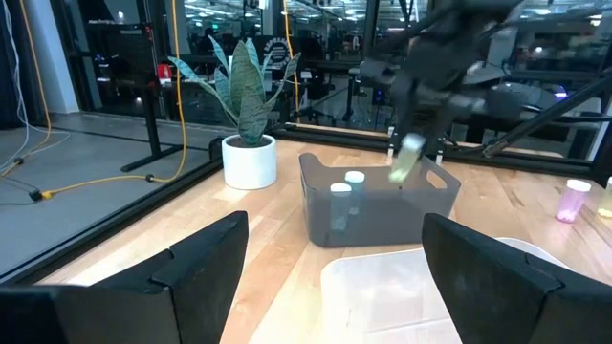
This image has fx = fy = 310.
The distance from the fingertips to the plant pot located at (250,162) is 17 inches.
The left-right offset of the grey bin located at (385,224) with respect to the end effector is 3 inches to the right.
The lateral offset of the white cap located at (354,177) from the gripper fingertips is 2 inches to the right.
Projected onto the approach axis, the distance from the fingertips to the white cap located at (354,177) comes to 13 inches.
